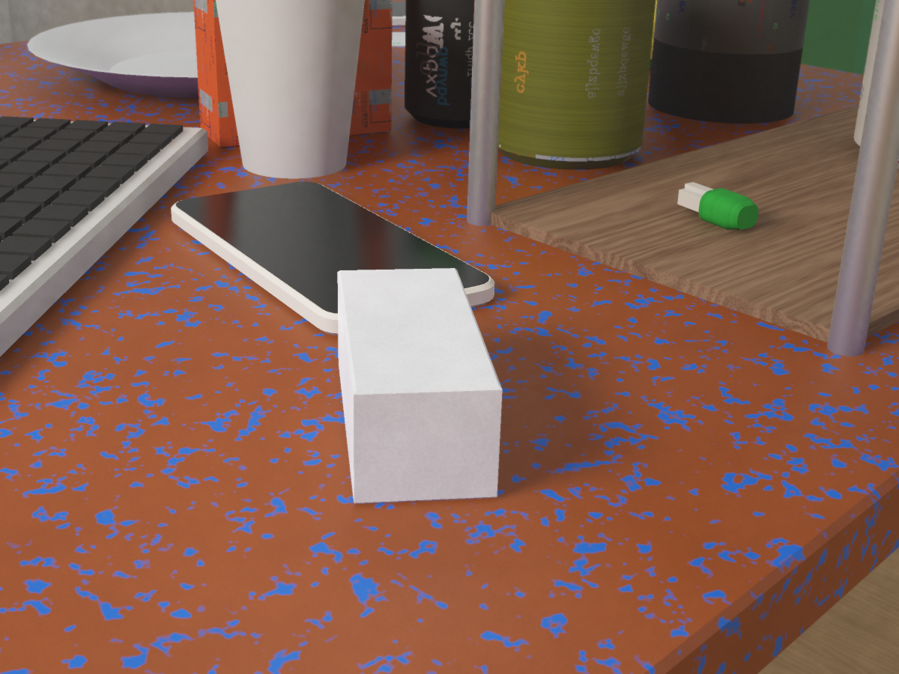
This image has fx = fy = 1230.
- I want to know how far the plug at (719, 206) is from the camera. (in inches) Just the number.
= 20.2
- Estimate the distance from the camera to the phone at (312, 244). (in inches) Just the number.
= 18.9
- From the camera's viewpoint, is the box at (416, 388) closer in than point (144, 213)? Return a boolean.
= true
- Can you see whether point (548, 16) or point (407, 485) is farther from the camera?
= point (548, 16)
